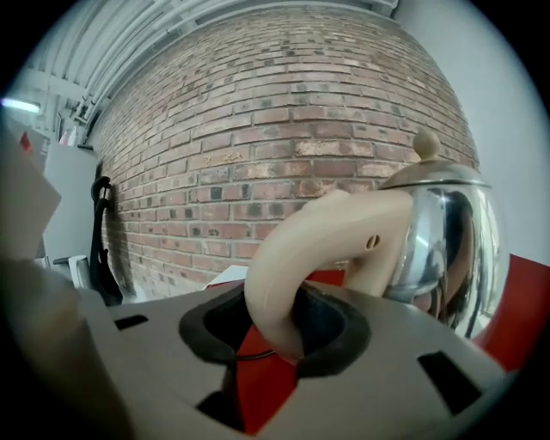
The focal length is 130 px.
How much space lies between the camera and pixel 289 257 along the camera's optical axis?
68 millimetres

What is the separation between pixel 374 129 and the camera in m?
0.297

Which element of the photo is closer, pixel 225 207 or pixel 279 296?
pixel 279 296

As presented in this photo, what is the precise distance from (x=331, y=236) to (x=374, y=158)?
0.396 meters

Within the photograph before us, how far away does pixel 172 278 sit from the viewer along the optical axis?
0.447 m

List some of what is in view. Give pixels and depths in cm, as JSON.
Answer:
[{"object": "handle", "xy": [318, 231], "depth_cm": 6.7}]

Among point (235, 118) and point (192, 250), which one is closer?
point (235, 118)

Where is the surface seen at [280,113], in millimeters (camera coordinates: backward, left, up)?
(-337, -16, 317)

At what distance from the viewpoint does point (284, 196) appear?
35.4cm

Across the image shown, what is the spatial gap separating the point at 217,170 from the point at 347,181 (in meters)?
0.388

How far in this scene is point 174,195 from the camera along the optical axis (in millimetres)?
414

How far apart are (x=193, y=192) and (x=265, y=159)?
0.870 feet

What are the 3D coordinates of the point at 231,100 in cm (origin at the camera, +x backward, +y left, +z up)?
(-35.6, 15.5, 41.1)

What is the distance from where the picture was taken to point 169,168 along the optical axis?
0.411 metres

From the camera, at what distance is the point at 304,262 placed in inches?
2.69

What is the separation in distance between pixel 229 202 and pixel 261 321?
354 mm

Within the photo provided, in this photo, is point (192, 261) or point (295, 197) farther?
point (192, 261)

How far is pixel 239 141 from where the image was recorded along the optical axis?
362mm
